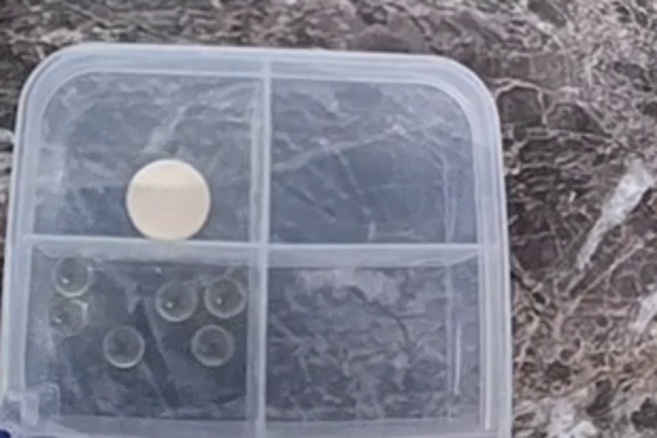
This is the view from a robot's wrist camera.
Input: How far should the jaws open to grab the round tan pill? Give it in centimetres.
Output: 1.2 centimeters.
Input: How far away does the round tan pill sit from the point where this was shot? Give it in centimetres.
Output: 10.5 centimeters.
